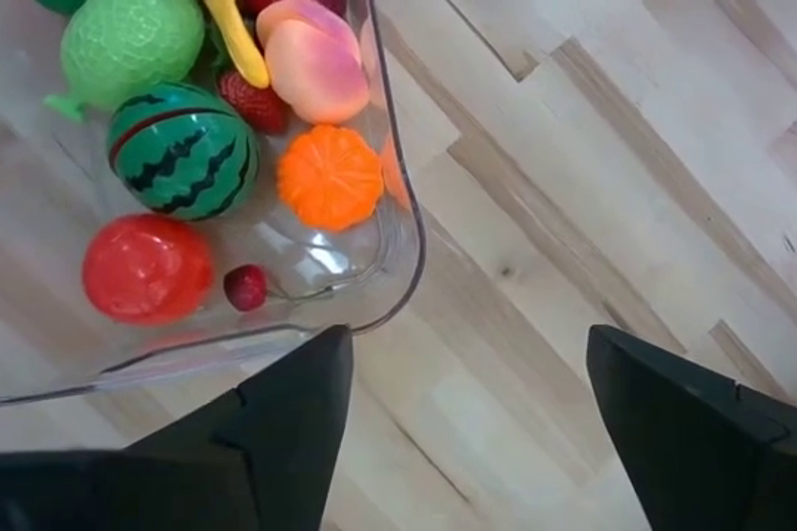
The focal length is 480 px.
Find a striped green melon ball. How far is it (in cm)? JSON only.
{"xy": [182, 149], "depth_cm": 19.7}
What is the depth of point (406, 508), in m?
0.272
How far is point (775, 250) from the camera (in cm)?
28.9
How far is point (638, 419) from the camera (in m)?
0.087
